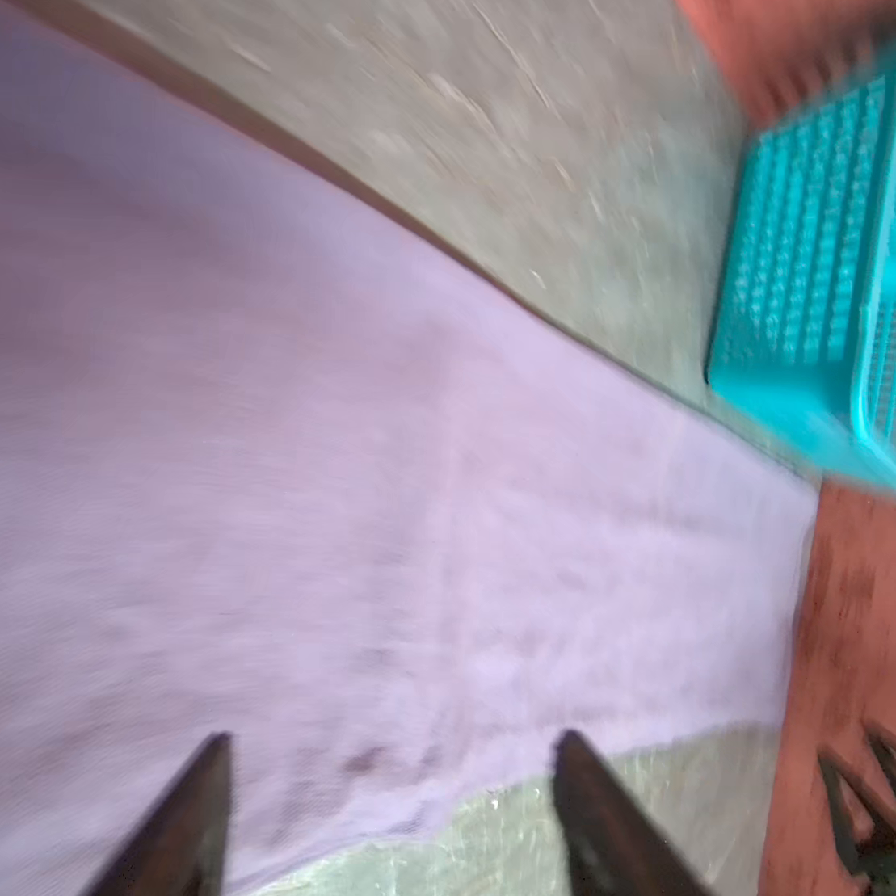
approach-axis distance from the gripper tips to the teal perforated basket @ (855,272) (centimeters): 27.8
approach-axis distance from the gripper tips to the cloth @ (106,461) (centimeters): 9.1
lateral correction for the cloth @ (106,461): left
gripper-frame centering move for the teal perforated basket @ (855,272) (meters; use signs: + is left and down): [-0.280, -0.030]
